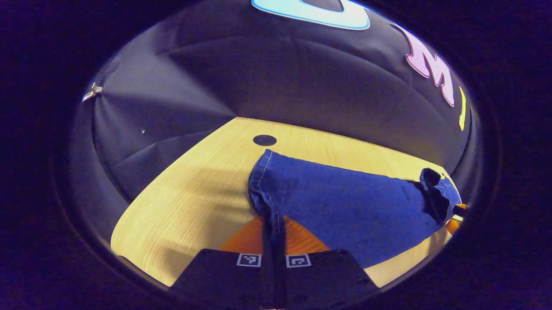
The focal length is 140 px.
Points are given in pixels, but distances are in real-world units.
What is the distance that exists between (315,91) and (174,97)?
0.379 metres

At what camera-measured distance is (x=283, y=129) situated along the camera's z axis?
355 millimetres

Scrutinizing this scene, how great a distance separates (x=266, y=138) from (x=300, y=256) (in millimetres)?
275

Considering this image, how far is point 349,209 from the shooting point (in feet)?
0.523

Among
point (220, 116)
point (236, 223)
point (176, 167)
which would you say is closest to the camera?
point (236, 223)

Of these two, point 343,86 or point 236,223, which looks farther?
point 343,86

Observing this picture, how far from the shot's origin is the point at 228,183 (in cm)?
19.0

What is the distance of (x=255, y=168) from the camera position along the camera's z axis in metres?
0.217

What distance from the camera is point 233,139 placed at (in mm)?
291

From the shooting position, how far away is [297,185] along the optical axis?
0.195 m

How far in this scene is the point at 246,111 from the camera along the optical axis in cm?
37.8

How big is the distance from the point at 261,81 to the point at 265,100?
0.060 metres

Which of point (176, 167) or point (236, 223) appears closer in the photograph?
point (236, 223)

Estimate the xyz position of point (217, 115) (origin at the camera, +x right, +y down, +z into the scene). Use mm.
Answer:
(-174, -142, 373)

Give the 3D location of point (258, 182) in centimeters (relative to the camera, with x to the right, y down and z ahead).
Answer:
(-2.5, 4.1, 19.3)

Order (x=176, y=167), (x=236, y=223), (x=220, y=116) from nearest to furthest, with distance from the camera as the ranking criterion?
(x=236, y=223) < (x=176, y=167) < (x=220, y=116)

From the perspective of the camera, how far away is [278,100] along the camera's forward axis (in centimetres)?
32.9

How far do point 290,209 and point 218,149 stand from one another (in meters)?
0.184

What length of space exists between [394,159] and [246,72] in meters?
0.497

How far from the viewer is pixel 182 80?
0.268m

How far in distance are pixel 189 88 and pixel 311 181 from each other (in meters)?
0.413

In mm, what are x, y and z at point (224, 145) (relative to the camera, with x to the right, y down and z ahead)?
(-105, -26, 268)

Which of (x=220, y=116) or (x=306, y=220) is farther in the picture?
(x=220, y=116)
